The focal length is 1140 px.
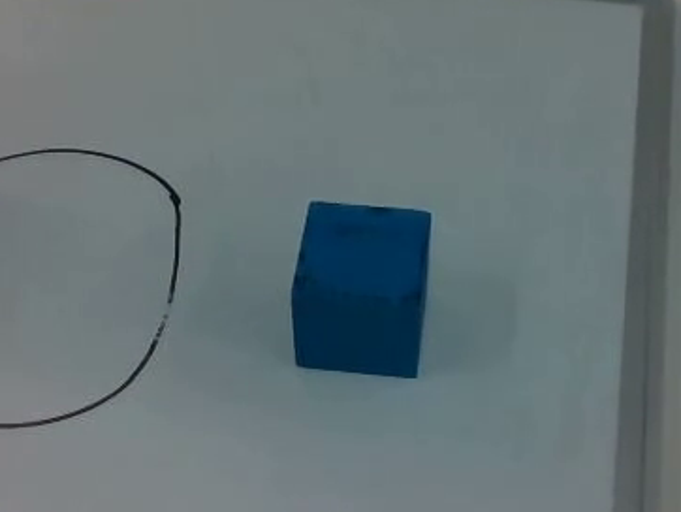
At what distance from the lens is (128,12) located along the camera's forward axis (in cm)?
64.4

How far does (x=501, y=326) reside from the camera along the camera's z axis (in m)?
0.484

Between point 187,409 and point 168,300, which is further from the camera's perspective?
point 168,300

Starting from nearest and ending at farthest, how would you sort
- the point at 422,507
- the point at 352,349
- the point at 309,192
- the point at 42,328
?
the point at 422,507 → the point at 352,349 → the point at 42,328 → the point at 309,192

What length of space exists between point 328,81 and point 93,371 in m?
0.207

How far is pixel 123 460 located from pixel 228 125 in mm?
196

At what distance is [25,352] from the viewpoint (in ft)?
1.589

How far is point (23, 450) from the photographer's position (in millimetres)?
453

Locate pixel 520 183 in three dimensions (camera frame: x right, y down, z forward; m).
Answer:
(0.085, -0.034, 0.543)

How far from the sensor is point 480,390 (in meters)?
0.462

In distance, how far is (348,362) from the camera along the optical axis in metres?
0.465

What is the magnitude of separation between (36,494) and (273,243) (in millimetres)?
152

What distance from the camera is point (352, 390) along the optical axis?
0.465 m

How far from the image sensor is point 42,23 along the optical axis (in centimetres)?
63.9

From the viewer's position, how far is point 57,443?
1.491 feet

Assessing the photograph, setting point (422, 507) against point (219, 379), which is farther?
point (219, 379)

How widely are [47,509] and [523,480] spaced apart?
0.180 meters

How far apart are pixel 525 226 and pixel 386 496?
0.154 metres

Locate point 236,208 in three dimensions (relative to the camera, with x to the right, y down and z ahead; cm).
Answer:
(-4.9, -2.2, 53.8)

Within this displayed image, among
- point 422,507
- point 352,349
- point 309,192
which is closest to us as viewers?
point 422,507

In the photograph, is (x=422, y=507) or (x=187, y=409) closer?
(x=422, y=507)

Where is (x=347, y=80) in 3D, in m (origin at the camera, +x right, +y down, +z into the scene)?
(0.004, -0.091, 0.598)

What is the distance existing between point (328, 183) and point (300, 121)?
4.7cm
